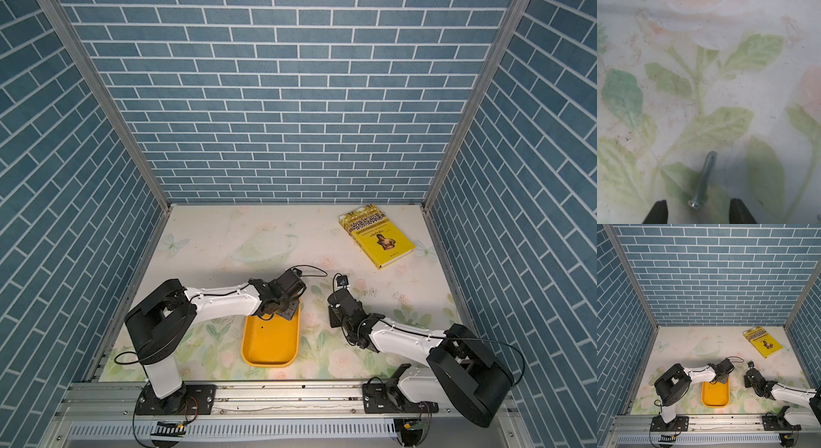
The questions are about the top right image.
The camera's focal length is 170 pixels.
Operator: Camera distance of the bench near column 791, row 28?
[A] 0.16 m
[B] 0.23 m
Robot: [A]
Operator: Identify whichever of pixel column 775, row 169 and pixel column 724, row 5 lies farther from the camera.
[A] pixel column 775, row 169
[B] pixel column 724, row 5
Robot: [B]
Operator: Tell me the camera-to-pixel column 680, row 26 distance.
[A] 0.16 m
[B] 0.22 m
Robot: [A]
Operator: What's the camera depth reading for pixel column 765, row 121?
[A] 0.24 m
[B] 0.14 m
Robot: [B]
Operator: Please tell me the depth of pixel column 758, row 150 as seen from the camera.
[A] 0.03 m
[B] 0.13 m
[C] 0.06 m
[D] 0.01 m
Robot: [B]
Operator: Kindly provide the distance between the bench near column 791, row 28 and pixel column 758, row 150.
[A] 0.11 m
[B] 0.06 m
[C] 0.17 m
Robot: [A]
